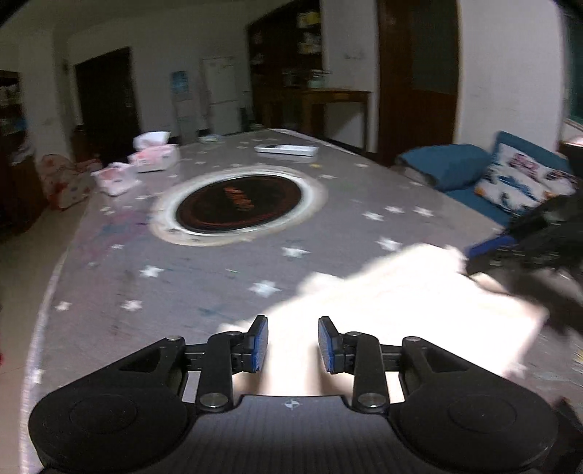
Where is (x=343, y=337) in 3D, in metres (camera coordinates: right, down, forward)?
(0.021, 0.035, 0.111)

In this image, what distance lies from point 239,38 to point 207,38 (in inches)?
23.32

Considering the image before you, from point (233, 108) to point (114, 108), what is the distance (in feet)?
6.80

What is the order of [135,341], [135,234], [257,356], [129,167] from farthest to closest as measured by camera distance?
[129,167] > [135,234] > [135,341] > [257,356]

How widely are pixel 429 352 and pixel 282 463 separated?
0.07 metres

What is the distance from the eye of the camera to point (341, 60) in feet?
7.43

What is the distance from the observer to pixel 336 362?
0.10 metres

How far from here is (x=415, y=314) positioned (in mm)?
198

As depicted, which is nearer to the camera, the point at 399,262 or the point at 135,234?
the point at 399,262

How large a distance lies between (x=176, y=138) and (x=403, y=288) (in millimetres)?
4917

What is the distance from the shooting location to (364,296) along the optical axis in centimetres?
22.1

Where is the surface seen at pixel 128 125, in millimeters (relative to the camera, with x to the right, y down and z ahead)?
(-2771, -2198, 3529)

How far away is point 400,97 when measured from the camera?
2.03 meters

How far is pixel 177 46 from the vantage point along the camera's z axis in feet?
10.52

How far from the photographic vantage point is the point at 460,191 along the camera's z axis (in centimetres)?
119.8

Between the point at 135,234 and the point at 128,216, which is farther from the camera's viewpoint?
the point at 128,216

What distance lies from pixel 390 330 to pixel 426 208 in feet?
0.98

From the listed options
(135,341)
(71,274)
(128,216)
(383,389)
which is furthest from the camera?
(128,216)

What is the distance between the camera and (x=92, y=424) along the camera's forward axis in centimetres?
3.8

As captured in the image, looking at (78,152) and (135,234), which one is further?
(78,152)

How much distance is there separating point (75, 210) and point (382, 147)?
3295 mm

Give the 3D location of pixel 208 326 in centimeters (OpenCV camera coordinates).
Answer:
(-7.8, 6.5, 23.6)

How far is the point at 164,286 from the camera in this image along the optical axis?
283 millimetres
